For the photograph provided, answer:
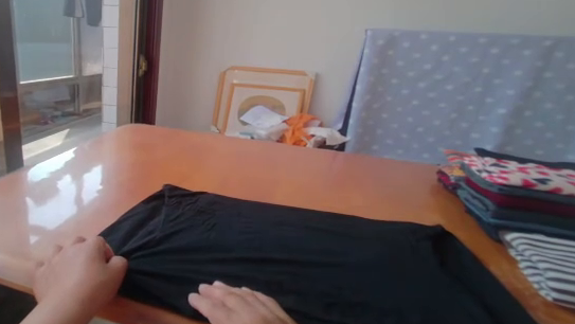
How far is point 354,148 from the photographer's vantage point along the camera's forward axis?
168.9 cm

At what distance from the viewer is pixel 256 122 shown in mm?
1766

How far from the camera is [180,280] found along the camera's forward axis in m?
0.46

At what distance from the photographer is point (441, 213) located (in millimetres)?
862

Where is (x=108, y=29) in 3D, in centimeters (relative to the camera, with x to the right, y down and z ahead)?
(-85.9, -85.3, 139.3)

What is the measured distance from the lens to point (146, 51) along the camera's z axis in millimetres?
1418

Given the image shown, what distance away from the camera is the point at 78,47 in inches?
111.83

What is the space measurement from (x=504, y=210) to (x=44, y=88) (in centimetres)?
219.4

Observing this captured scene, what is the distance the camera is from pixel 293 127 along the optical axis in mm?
1666

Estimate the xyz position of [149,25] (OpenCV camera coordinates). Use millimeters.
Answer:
(-613, -825, 1346)

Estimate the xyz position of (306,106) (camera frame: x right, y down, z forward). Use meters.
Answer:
(0.091, -0.377, 1.799)

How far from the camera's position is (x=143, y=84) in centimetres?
151.8

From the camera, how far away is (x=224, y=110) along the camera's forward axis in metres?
1.80

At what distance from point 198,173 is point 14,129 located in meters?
0.56

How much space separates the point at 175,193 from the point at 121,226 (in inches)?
5.67
